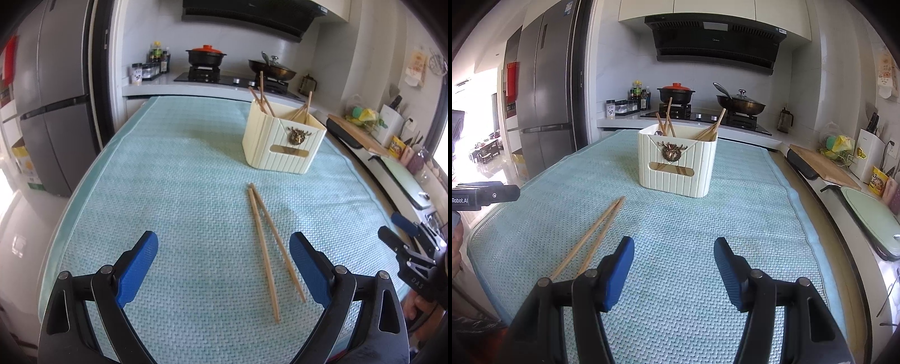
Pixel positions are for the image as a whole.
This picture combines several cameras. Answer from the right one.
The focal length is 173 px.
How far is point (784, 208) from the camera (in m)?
0.350
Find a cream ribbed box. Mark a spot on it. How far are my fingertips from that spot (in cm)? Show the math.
Where the fingertips would meet: pixel (674, 241), depth ≈ 12.9 cm
Cream ribbed box: pixel (677, 165), depth ≈ 33.7 cm
Forward = object depth − fingertip depth = 33.7 − 12.9 = 20.8 cm
Right of the fingertips ≈ 0.8 cm
Down from the fingertips ≈ -9.2 cm
Distance = √(forward² + right² + down²) = √(20.8² + 0.8² + (-9.2)²) = 22.8 cm
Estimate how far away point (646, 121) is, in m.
0.832
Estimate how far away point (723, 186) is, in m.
0.417
